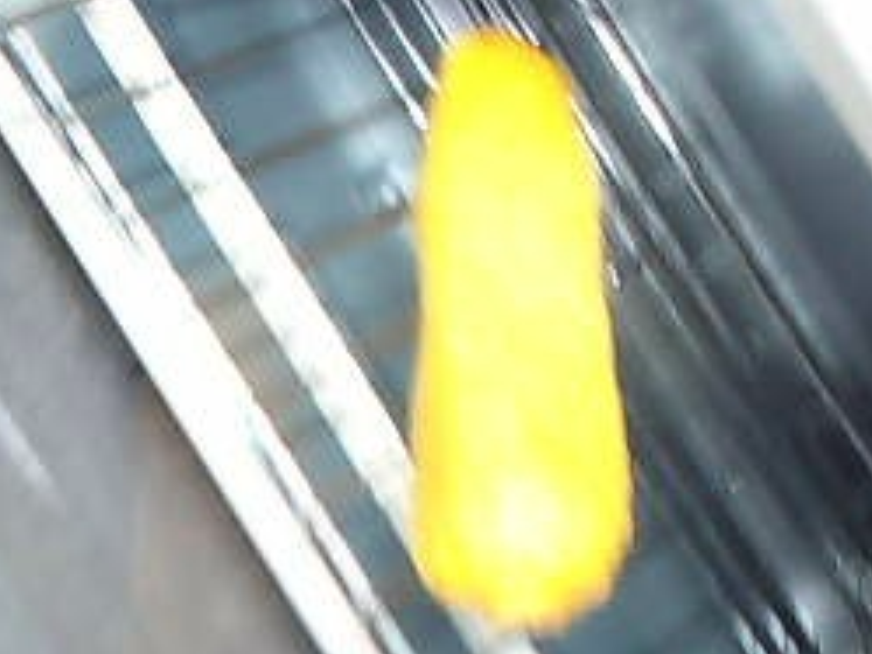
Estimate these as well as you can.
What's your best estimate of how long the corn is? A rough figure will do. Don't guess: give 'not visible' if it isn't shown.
13cm
